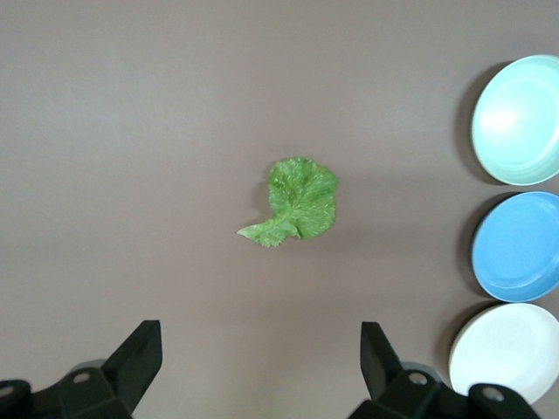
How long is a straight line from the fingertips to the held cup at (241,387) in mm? No held cup visible
